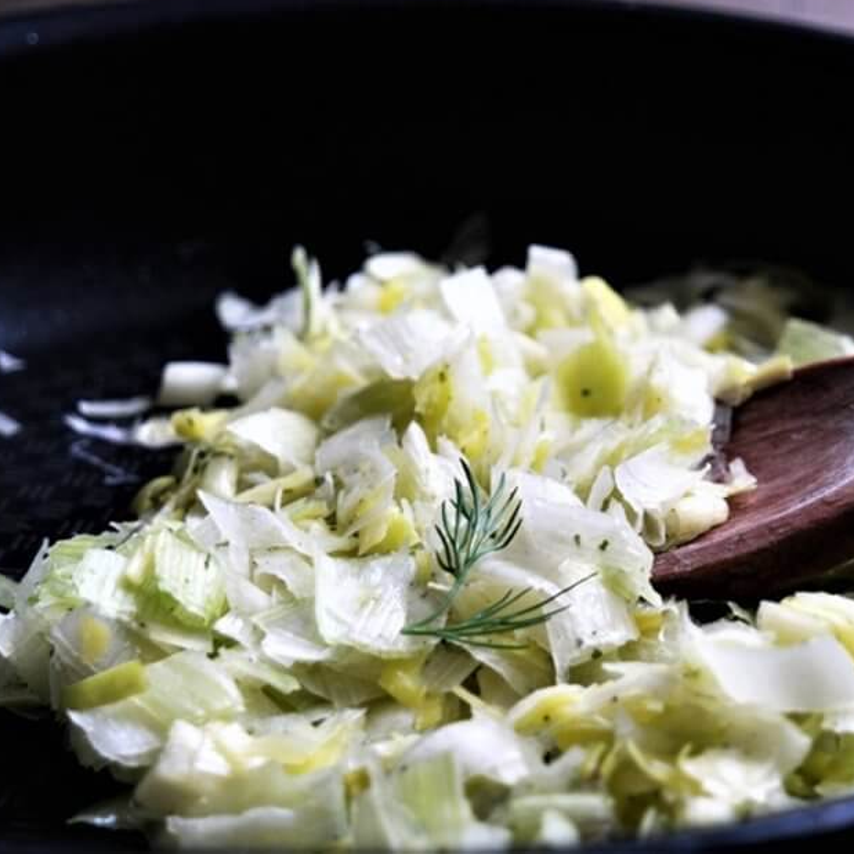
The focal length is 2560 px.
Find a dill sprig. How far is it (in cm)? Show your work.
Location: (466, 550)
Edges: (463, 460), (488, 646)
Size in pixels = √((488 − 463)² + (646 − 460)²) = 188 px
Physical size ≈ 2.7 cm
Distance from the camera = focal length × physical size / size in pixels = 2560 × 2.7 / 188 = 36.8 cm
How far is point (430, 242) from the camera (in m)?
0.496
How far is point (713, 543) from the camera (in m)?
0.377
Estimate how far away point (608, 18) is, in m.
0.486
